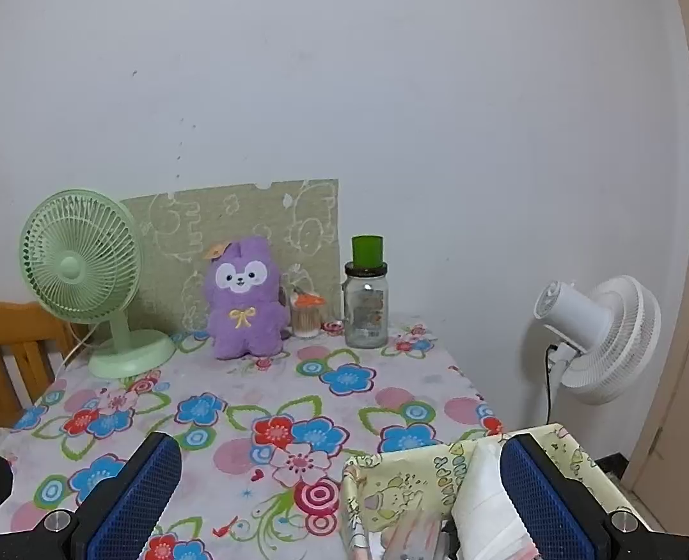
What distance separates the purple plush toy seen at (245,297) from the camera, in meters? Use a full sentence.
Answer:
In camera coordinates, the purple plush toy seen at (245,297) has a depth of 0.644 m.
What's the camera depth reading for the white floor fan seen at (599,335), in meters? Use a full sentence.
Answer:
Looking through the camera, the white floor fan seen at (599,335) is about 0.669 m away.
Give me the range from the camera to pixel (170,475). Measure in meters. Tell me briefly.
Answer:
Measured from the camera, pixel (170,475) is 0.093 m away.
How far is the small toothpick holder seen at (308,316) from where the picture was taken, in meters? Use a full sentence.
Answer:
The estimated depth of the small toothpick holder seen at (308,316) from the camera is 0.704 m.
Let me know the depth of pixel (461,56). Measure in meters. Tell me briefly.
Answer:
Pixel (461,56) lies at roughly 0.688 m from the camera.
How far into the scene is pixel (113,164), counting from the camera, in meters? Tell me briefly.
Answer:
Along the camera's viewing axis, pixel (113,164) is 0.656 m out.
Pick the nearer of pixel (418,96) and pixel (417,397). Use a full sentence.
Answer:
The nearer to the camera, of pixel (418,96) and pixel (417,397), is pixel (417,397).
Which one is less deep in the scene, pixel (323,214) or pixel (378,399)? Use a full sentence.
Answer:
In this photo, of pixel (323,214) and pixel (378,399), the one closer to the camera is pixel (378,399).
